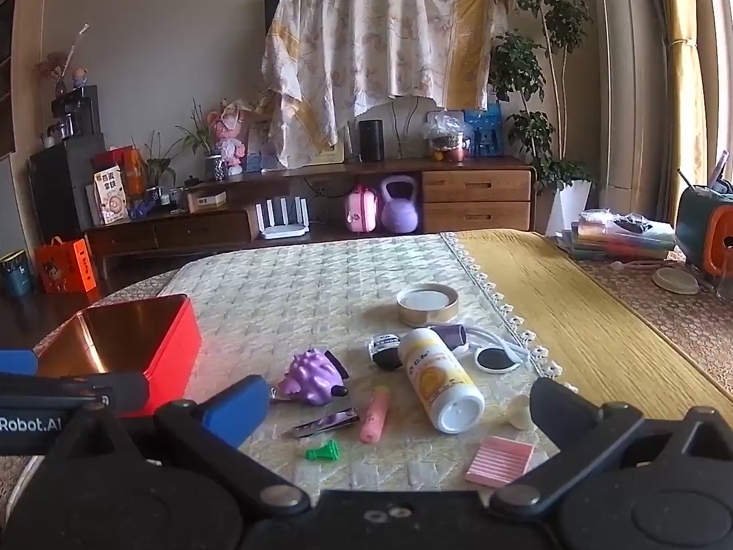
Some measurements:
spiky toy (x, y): (313, 377)
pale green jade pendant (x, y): Not visible.
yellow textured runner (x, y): (598, 327)
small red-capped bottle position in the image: No small red-capped bottle in view.
